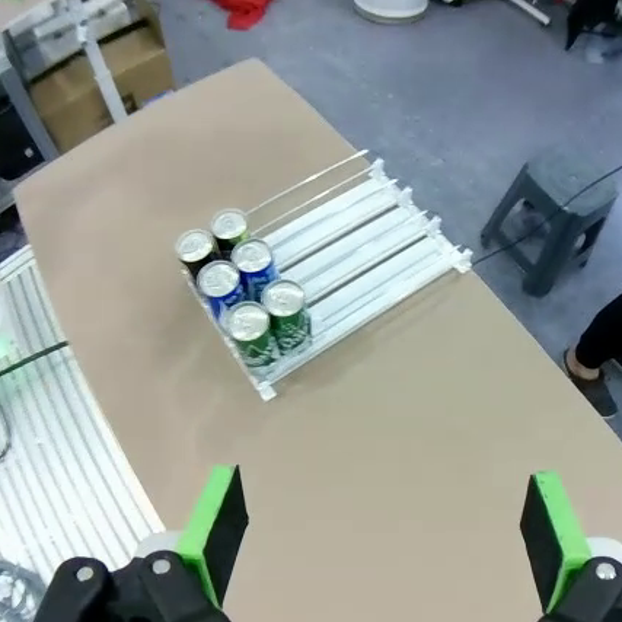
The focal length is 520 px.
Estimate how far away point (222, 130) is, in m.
0.917
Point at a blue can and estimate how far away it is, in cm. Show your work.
Position in the image: (219, 278)
Edge pixels: (204, 297), (240, 274)
Apparent size = √((240 - 204)² + (297 - 274)²) = 43 px
Actual size ≈ 5.2 cm
Distance = focal length · actual size / apparent size = 520 · 5.2 / 43 = 62.9 cm
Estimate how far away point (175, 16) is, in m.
2.433
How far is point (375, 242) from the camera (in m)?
0.821
